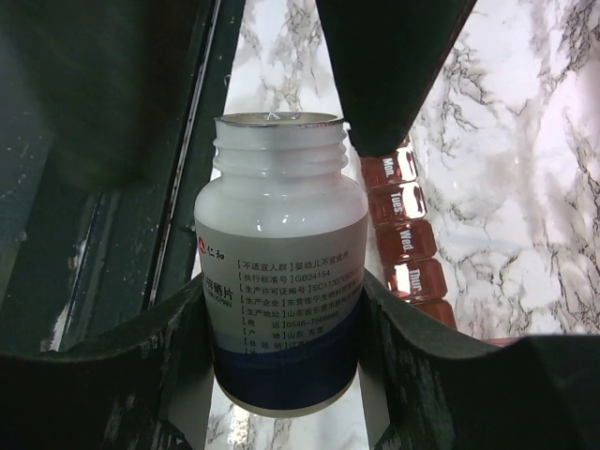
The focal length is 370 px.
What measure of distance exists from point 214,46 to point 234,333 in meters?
0.335

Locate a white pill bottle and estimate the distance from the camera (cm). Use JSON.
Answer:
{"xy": [281, 206], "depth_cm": 8.9}

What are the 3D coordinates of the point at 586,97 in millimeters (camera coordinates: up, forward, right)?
(105, 295, 230)

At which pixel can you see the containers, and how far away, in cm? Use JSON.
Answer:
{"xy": [405, 235], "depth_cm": 25.9}

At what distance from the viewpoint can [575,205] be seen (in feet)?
0.899

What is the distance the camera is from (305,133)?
0.284ft

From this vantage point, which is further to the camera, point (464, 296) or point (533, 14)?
point (533, 14)

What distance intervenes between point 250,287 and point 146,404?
0.034 m

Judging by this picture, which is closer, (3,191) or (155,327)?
(155,327)

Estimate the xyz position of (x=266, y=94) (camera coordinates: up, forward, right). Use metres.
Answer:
(0.120, 0.332, -0.032)

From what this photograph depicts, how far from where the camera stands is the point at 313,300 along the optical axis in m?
0.095

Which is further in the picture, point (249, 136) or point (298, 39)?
point (298, 39)

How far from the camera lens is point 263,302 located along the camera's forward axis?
0.094 metres

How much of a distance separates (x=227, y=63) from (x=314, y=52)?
3.29 inches

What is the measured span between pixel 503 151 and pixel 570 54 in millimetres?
108

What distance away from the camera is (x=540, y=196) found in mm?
279

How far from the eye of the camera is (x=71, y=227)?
1.038ft

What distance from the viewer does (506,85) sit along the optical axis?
0.306 m

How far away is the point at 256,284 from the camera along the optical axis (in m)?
0.092
